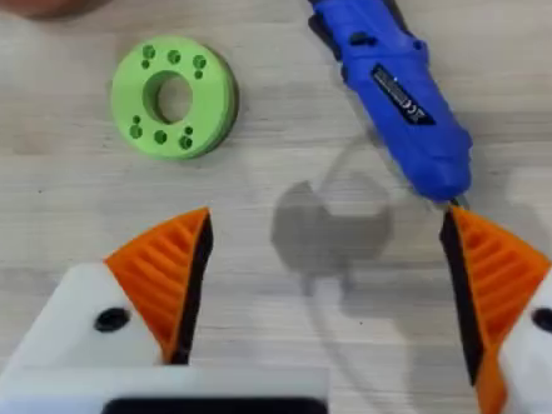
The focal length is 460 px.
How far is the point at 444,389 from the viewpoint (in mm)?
327

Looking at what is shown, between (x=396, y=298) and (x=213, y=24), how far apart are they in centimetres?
24.3

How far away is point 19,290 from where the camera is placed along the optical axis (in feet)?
1.31

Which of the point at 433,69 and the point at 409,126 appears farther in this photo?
the point at 433,69

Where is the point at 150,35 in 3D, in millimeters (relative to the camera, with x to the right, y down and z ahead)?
(-94, -130, 354)

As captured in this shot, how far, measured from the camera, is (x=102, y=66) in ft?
1.20

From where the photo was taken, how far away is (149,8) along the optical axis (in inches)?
13.88

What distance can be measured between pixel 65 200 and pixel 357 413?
0.28m

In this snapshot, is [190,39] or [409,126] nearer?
[409,126]

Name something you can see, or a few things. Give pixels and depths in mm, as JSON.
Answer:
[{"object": "screwdriver", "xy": [394, 85], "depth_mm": 252}, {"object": "bright-green disc", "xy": [173, 99], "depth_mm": 352}]

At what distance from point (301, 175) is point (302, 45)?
0.309 feet

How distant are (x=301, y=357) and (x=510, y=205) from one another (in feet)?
0.62

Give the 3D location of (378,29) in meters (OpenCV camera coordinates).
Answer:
(0.059, -0.103, 0.258)

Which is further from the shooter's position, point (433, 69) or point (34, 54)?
point (34, 54)

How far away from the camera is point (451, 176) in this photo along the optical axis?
24.7cm

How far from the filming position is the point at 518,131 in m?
0.30

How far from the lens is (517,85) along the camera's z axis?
298 mm

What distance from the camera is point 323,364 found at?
34.6 centimetres
